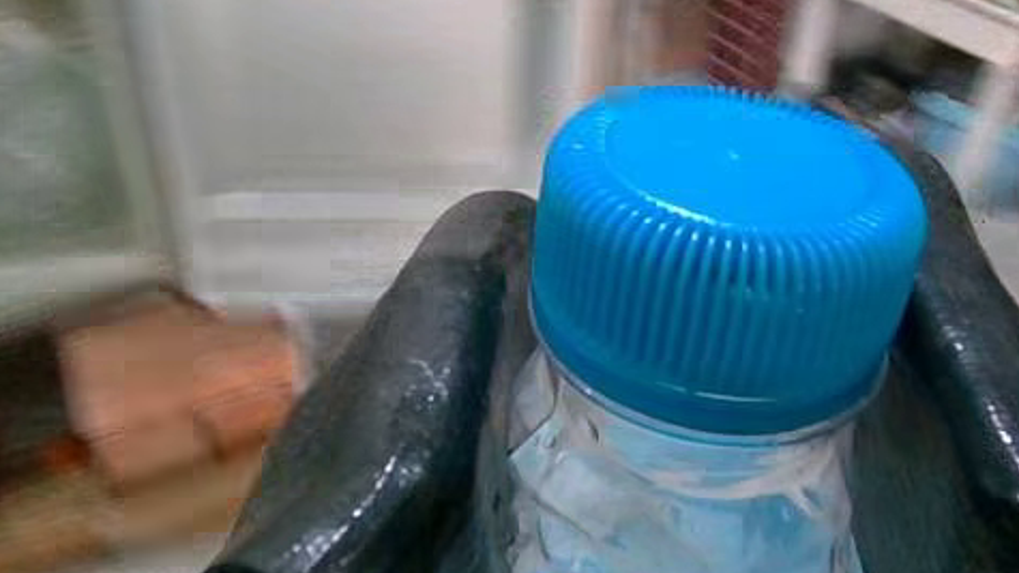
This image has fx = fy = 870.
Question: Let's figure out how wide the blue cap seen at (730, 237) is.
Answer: That'd be about 2.9 centimeters.

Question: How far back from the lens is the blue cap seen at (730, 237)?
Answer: Roughly 6.0 centimeters.

